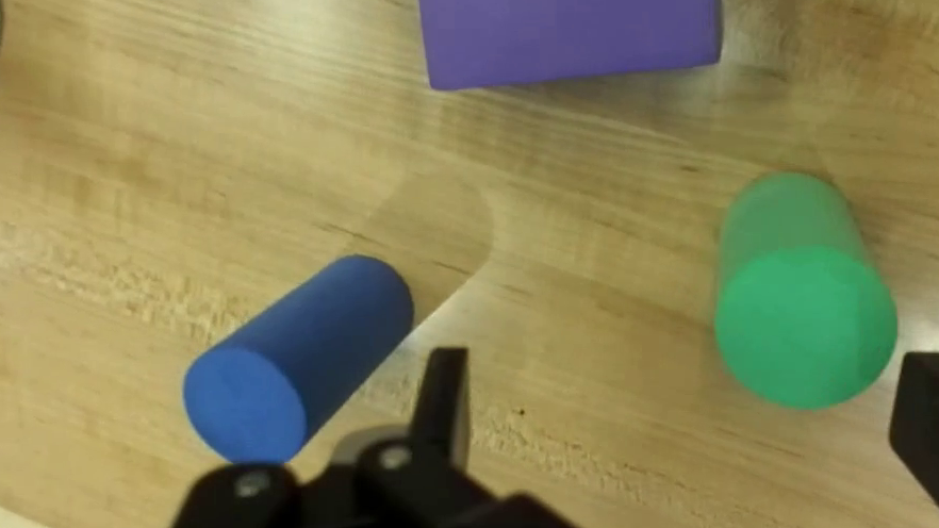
hey which is further back, the upright green cylinder located at (806, 327) or the blue cylinder located at (283, 361) the blue cylinder
In three-dimensional space, how far apart are the purple block located at (570, 0) and the blue cylinder located at (283, 361)? about 12.2cm
Ignore everything else; how wide is the blue cylinder located at (283, 361)? about 3.6cm
Need to know how long the blue cylinder located at (283, 361) is before moving on. about 8.5cm
